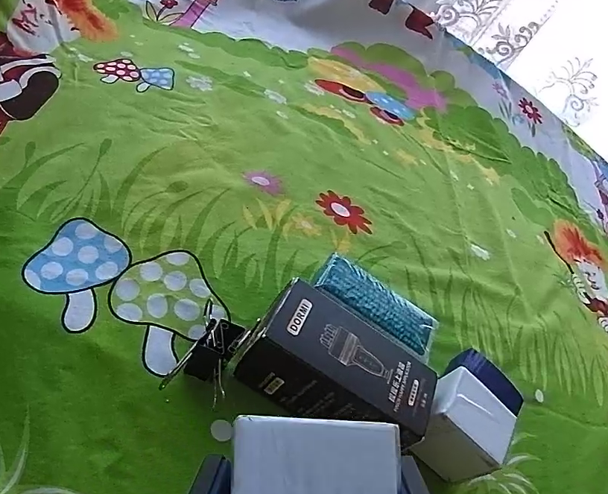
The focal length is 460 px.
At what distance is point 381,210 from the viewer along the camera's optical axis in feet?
1.086

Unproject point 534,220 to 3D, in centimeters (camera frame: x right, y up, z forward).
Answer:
(24.8, 3.9, 45.6)

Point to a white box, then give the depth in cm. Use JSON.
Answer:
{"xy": [315, 487], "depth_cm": 9.1}

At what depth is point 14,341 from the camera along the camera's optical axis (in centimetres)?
16.6

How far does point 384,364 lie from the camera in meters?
0.194

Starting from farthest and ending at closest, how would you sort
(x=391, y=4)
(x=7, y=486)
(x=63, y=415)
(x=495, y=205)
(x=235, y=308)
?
(x=391, y=4), (x=495, y=205), (x=235, y=308), (x=63, y=415), (x=7, y=486)

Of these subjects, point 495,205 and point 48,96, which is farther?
point 495,205

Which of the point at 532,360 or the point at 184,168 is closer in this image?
the point at 184,168

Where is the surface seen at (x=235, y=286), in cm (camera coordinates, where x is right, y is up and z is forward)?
(-3.5, -2.0, 23.4)

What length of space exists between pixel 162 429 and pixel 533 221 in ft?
1.399

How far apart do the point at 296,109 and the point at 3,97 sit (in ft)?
0.741

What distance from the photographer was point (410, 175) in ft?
1.254

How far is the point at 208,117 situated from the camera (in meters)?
0.316

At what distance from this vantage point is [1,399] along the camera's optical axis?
0.493 feet

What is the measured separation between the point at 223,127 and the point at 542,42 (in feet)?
1.757

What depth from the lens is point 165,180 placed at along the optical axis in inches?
10.27

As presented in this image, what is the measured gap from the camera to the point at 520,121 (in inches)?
22.21

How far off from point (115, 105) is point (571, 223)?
20.13 inches
